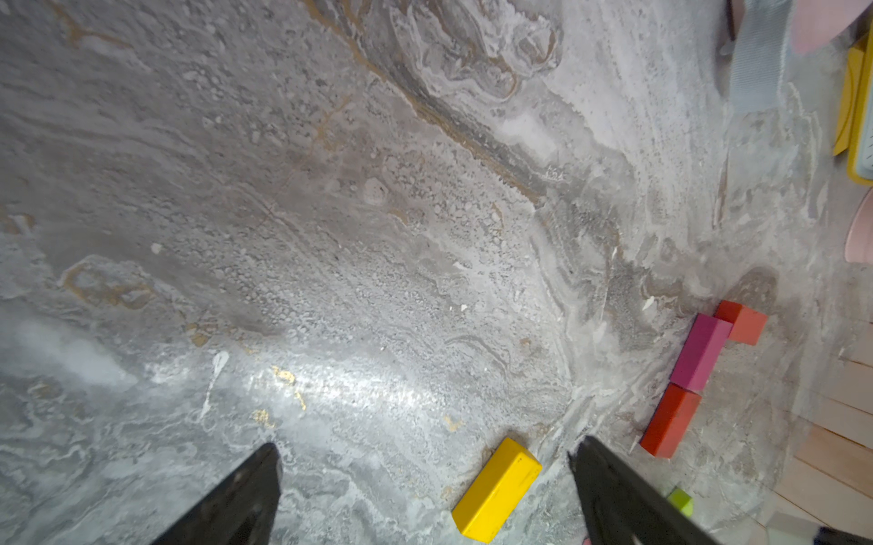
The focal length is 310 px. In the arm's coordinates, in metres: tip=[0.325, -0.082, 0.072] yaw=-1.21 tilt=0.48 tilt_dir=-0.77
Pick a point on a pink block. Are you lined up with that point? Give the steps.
Pink block: at (710, 330)
Spot straight below the gripper: (378, 360)
Offset right in the picture ≈ 0.273 m
Offset up in the picture ≈ -0.031 m, after correcting for the viewing angle (in raw pixels, the point is above the landing spot)
Picture right, in the arm's axes = (cos(yaw), sin(yaw)) = (cos(-1.21), sin(-1.21)) = (0.353, -0.936)
Picture up, in the arm's axes = (-sin(yaw), cos(yaw)) = (0.936, 0.353)
Move = offset right · picture right + offset up · picture up = 0.273 · (0.353, -0.936) + (-0.031) · (0.936, 0.353) = (0.067, -0.266) m
New position = tip + move = (0.325, -0.082) + (0.067, -0.266) = (0.392, -0.348) m
Length of the move = √(0.067² + (-0.266)²) = 0.274 m
Lined up (within 0.02 m)? 0.274 ≥ 0.02, so no
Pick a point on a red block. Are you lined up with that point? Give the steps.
Red block: at (674, 413)
Spot straight below the gripper: (378, 360)
Offset right in the picture ≈ 0.250 m
Offset up in the picture ≈ -0.101 m
Picture right, in the arm's axes = (cos(yaw), sin(yaw)) = (cos(-1.21), sin(-1.21)) = (0.353, -0.936)
Picture up, in the arm's axes = (-sin(yaw), cos(yaw)) = (0.936, 0.353)
Move = offset right · picture right + offset up · picture up = 0.250 · (0.353, -0.936) + (-0.101) · (0.936, 0.353) = (-0.006, -0.270) m
New position = tip + move = (0.325, -0.082) + (-0.006, -0.270) = (0.319, -0.352) m
Length of the move = √((-0.006)² + (-0.270)²) = 0.270 m
Lined up (within 0.02 m)? 0.270 ≥ 0.02, so no
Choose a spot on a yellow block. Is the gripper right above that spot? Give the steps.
Yellow block: at (507, 475)
Spot straight below the gripper: (378, 360)
Offset right in the picture ≈ 0.074 m
Offset up in the picture ≈ -0.085 m
Picture right, in the arm's axes = (cos(yaw), sin(yaw)) = (cos(-1.21), sin(-1.21)) = (0.353, -0.936)
Picture up, in the arm's axes = (-sin(yaw), cos(yaw)) = (0.936, 0.353)
Move = offset right · picture right + offset up · picture up = 0.074 · (0.353, -0.936) + (-0.085) · (0.936, 0.353) = (-0.053, -0.099) m
New position = tip + move = (0.325, -0.082) + (-0.053, -0.099) = (0.272, -0.181) m
Length of the move = √((-0.053)² + (-0.099)²) = 0.112 m
Lined up (within 0.02 m)? 0.112 ≥ 0.02, so no
